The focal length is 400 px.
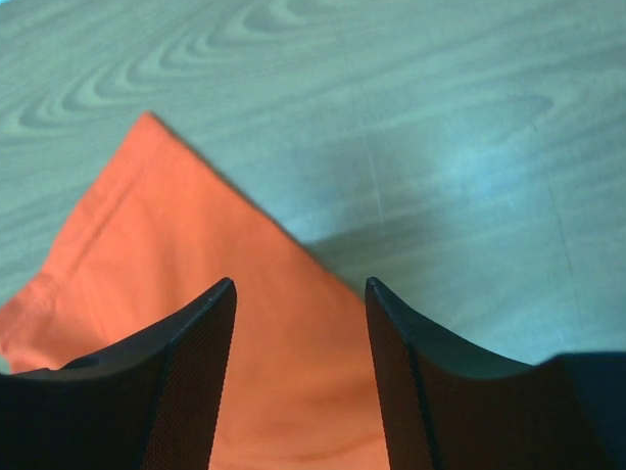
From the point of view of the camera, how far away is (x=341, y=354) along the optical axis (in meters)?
0.191

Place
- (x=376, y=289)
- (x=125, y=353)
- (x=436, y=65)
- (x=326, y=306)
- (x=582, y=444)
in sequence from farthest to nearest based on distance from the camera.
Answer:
(x=326, y=306)
(x=436, y=65)
(x=376, y=289)
(x=125, y=353)
(x=582, y=444)

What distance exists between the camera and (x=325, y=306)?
0.190 m

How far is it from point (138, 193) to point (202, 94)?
0.197 feet

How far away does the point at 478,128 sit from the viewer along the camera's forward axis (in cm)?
16.8

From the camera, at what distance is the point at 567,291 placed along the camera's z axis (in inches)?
6.59

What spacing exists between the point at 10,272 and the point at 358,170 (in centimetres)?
20.7

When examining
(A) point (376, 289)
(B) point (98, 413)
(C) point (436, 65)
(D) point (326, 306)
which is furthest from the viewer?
(D) point (326, 306)

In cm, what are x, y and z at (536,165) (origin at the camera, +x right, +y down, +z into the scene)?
(9.3, -2.9, 16.5)

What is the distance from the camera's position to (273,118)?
187 mm

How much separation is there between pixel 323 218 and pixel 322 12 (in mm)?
92

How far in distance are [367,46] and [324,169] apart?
56 mm

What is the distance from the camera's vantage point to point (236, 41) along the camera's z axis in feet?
0.613

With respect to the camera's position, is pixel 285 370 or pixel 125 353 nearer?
pixel 125 353

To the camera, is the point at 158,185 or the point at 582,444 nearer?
the point at 582,444

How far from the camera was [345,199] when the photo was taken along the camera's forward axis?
0.601 feet

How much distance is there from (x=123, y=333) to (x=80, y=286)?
0.036m

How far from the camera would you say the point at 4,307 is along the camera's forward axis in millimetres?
232

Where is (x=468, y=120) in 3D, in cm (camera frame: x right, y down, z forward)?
(6.6, -4.9, 16.9)

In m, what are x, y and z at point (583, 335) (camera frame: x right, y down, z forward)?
(0.115, 0.043, 0.168)

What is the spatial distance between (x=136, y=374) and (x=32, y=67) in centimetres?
21.8

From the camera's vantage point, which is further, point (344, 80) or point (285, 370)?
point (285, 370)

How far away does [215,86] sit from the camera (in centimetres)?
19.1
